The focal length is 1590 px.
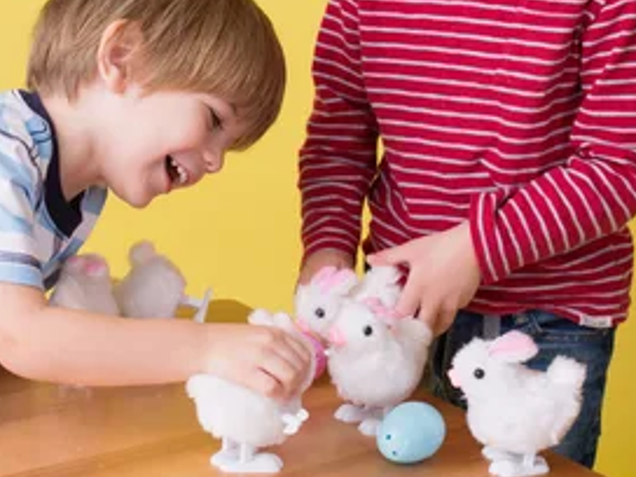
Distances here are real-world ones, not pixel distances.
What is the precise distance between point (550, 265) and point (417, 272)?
0.60 ft

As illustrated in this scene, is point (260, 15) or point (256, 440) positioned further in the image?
point (260, 15)

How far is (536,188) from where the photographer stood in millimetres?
1249

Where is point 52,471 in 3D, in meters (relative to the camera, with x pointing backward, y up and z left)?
(-1.00, -0.15, 0.17)

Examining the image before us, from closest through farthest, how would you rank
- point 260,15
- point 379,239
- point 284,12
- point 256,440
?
1. point 256,440
2. point 260,15
3. point 379,239
4. point 284,12

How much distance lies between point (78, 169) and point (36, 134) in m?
0.06

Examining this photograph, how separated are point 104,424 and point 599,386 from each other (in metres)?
0.52

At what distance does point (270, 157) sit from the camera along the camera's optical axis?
8.09 ft

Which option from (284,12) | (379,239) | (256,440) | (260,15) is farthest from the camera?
(284,12)

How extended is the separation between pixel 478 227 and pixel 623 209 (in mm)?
117

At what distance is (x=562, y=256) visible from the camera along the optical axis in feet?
4.49

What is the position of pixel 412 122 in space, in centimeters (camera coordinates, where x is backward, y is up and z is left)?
(-137, 10, -8)

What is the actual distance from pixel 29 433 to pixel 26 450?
0.10 ft

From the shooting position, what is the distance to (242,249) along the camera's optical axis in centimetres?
248

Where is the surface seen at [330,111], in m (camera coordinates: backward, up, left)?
(-1.44, 0.12, -0.01)

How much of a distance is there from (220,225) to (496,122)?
121 centimetres

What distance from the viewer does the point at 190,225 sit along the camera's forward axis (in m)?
2.50

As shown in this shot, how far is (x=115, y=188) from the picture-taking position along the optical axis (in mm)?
1195

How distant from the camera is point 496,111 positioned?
52.2 inches

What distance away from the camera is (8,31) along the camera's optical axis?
247 cm

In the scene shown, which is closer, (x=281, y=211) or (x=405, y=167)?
(x=405, y=167)

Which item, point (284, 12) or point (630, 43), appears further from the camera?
point (284, 12)

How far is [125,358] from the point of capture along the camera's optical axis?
1075 millimetres
